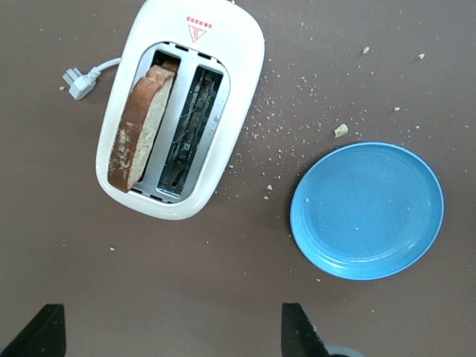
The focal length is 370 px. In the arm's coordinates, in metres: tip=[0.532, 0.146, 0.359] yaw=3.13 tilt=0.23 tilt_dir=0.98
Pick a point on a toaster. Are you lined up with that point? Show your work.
Toaster: pixel (177, 145)
Going straight down, the gripper lands at: (214, 176)
Offset right in the image ≈ -0.038 m
Offset up in the image ≈ 0.029 m
Image right, in the arm's axes = (cos(yaw), sin(yaw)) = (cos(3.13), sin(3.13)) = (-1.000, 0.012)
Image up, in the arm's axes = (-sin(yaw), cos(yaw)) = (-0.012, -1.000)
Move = offset right × image right + offset up × image up = -0.038 × (-1.000, 0.012) + 0.029 × (-0.012, -1.000) = (0.038, -0.029) m
New position = tip + move = (0.532, 0.146) + (0.038, -0.029) = (0.570, 0.117) m
Length of the move = √(0.038² + (-0.029)²) = 0.048 m
Lined up (within 0.02 m)? 0.048 ≥ 0.02, so no
